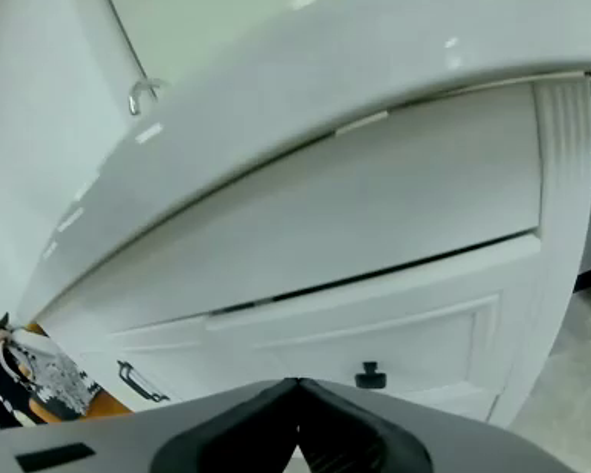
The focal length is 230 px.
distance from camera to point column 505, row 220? About 12cm
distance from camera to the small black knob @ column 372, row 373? About 20cm
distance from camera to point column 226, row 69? About 8cm
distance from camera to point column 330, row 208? About 14cm
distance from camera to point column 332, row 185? About 13cm
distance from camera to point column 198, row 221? About 16cm
